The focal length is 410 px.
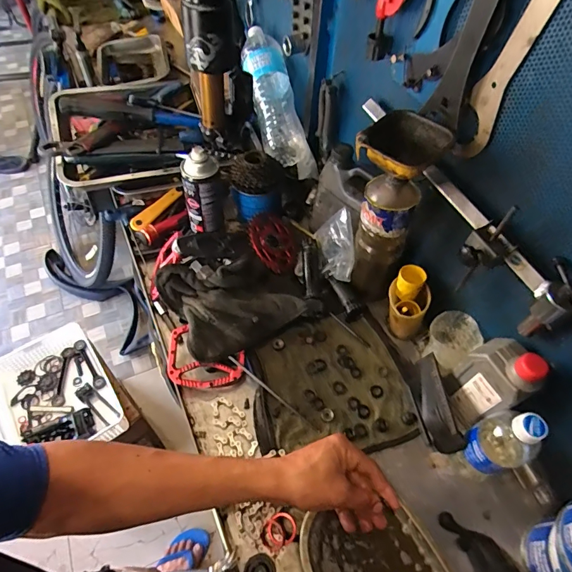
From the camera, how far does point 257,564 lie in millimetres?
494

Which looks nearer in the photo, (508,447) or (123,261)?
(508,447)

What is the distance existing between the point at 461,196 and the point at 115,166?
622 millimetres

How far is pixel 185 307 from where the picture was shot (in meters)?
0.64

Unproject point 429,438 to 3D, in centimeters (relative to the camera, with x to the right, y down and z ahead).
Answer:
(20.5, 21.8, 58.4)

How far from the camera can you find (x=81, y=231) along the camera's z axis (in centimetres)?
184.8

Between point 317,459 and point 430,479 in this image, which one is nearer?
point 317,459

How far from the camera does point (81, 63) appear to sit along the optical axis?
101.1cm

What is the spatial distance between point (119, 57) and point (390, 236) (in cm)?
109.1

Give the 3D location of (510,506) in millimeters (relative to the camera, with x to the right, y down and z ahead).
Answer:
(309, 303, 560)

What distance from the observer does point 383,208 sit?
0.55 meters

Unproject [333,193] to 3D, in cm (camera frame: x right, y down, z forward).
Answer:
(7.9, -15.4, 68.3)

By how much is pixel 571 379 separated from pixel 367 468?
262 millimetres

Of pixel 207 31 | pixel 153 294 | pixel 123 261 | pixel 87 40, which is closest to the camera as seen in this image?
pixel 207 31

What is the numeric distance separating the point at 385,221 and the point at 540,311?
0.697 ft

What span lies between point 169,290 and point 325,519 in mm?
399

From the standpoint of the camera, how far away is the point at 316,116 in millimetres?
797

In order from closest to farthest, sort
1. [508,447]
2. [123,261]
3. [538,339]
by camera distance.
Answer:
1. [538,339]
2. [508,447]
3. [123,261]

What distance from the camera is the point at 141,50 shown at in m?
1.18

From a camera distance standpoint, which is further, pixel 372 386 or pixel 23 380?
pixel 23 380

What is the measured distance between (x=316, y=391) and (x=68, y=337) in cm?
79.2

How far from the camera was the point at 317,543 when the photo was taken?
514mm

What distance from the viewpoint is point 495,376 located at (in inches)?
19.73
